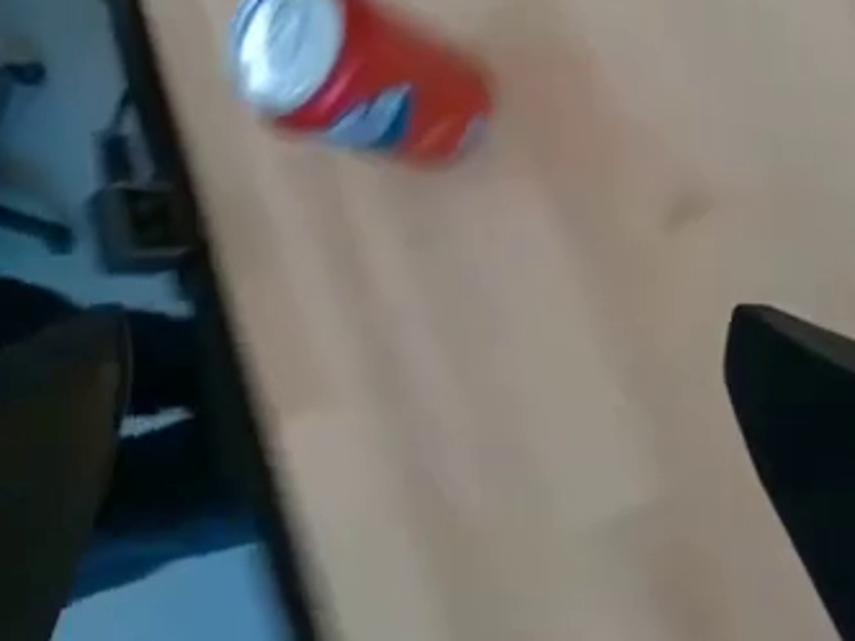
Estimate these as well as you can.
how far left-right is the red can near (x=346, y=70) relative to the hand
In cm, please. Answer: 1.5 centimeters to the left
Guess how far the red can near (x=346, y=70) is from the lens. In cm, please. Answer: approximately 29.9 centimeters
